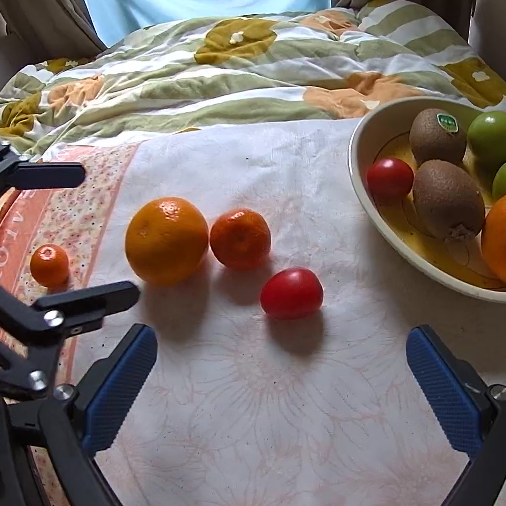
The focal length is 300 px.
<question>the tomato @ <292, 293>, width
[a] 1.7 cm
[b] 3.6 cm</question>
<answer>b</answer>
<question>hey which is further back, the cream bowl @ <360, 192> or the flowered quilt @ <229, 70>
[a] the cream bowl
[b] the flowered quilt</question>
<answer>b</answer>
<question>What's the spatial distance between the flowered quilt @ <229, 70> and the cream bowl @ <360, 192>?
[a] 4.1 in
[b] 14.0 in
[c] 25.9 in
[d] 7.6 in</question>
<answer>c</answer>
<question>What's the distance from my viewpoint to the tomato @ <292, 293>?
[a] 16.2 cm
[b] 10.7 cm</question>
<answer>a</answer>
